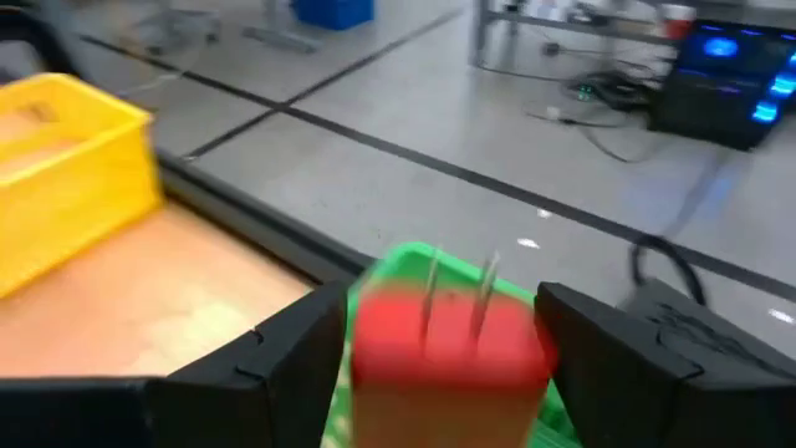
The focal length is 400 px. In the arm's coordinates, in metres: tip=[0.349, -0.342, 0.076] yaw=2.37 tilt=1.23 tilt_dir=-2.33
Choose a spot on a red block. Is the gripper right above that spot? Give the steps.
Red block: pixel (447, 342)
Spot straight below the gripper: (435, 409)
Gap right in the image ≈ 0.000 m
Gap up in the image ≈ -0.021 m (measured in the arm's xy plane; from this camera angle, the point appears above the landing spot)
Image right, in the arm's axes = (cos(yaw), sin(yaw)) = (cos(2.37), sin(2.37)) = (-0.717, 0.697)
Image up, in the arm's axes = (-sin(yaw), cos(yaw)) = (-0.697, -0.717)
Move = gap right × image right + gap up × image up = 0.000 × (-0.717, 0.697) + (-0.021) × (-0.697, -0.717) = (0.015, 0.015) m
New position = tip + move = (0.349, -0.342) + (0.015, 0.015) = (0.364, -0.327) m
Length of the move = √(0.015² + 0.015²) = 0.021 m
Lined up (within 0.02 m)? 0.021 ≥ 0.02, so no
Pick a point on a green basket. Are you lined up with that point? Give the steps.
Green basket: pixel (411, 269)
Spot straight below the gripper: (435, 409)
Gap right in the image ≈ -0.007 m
Gap up in the image ≈ 0.021 m
Image right, in the arm's axes = (cos(yaw), sin(yaw)) = (cos(2.37), sin(2.37)) = (-0.717, 0.697)
Image up, in the arm's axes = (-sin(yaw), cos(yaw)) = (-0.697, -0.717)
Move = gap right × image right + gap up × image up = -0.007 × (-0.717, 0.697) + 0.021 × (-0.697, -0.717) = (-0.010, -0.020) m
New position = tip + move = (0.349, -0.342) + (-0.010, -0.020) = (0.339, -0.362) m
Length of the move = √((-0.010)² + (-0.020)²) = 0.022 m
Lined up (within 0.02 m)? 0.022 ≥ 0.02, so no
